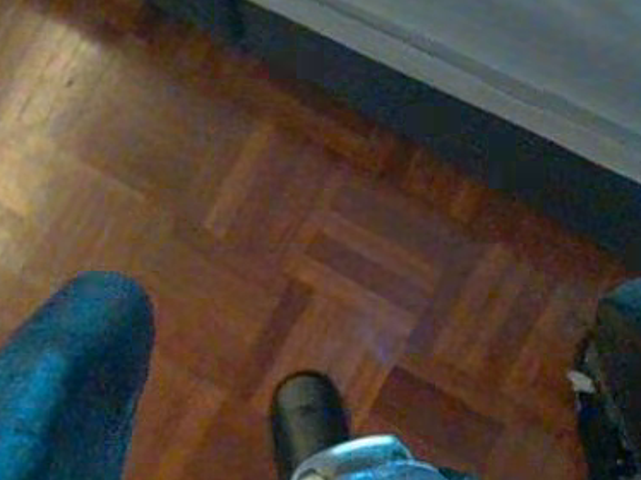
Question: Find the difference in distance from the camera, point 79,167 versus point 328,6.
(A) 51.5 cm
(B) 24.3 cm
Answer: B

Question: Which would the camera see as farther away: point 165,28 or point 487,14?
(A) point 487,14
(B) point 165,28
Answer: B

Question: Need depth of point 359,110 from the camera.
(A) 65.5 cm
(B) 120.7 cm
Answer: A

